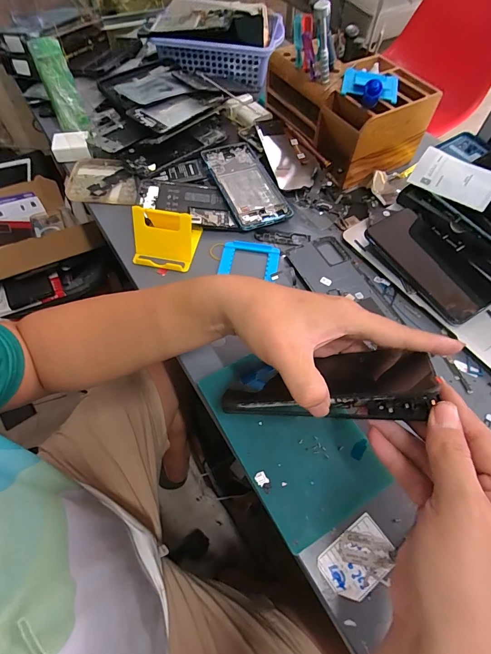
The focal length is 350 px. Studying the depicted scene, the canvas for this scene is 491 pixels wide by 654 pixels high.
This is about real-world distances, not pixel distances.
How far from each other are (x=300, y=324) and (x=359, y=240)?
0.25 meters

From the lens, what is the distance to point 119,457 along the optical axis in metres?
0.54

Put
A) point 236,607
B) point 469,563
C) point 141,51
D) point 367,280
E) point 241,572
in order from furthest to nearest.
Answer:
point 241,572 > point 141,51 > point 236,607 > point 367,280 > point 469,563

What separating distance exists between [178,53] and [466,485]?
73.8 cm

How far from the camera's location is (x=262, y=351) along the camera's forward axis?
0.812 feet

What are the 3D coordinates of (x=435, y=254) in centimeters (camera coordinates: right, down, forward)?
(24.3, -9.3, 44.6)

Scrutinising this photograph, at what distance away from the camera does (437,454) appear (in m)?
0.21

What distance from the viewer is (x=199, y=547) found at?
881 mm

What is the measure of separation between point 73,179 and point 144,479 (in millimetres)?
455

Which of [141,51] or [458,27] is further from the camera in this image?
[458,27]

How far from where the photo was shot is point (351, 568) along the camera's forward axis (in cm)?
27.8

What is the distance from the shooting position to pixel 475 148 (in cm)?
47.1

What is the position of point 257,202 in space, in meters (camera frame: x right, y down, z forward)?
(0.017, -0.169, 0.474)

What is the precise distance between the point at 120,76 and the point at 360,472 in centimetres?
68.6

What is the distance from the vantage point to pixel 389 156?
0.50 m

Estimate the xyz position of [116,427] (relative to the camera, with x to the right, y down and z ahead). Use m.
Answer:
(-0.199, 0.155, 0.540)

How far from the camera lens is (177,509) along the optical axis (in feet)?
3.08

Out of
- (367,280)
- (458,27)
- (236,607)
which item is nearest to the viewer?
(367,280)

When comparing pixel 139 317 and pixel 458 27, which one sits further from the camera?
pixel 458 27

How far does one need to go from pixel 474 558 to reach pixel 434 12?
1.62 m

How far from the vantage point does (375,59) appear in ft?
1.62

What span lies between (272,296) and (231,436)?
0.446ft

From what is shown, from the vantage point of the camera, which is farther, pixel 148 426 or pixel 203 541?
pixel 203 541
